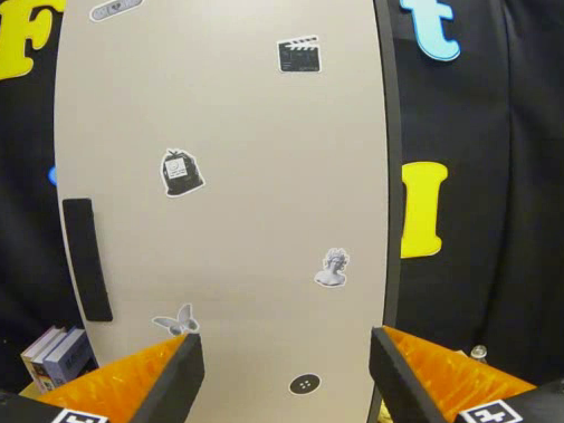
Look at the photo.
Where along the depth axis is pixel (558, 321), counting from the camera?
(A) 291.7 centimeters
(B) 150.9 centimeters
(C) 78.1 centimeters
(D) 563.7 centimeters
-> C
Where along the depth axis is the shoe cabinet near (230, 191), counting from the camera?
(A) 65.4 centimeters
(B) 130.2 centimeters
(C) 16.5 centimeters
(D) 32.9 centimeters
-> D
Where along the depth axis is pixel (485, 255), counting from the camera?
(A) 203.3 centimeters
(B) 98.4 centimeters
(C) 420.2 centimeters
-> B
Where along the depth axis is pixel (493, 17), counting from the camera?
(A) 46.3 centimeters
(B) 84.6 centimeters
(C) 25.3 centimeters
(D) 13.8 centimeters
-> B
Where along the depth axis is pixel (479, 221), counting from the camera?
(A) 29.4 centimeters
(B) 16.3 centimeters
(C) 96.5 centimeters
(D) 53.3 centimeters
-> C
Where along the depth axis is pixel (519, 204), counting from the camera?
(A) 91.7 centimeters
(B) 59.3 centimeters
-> A
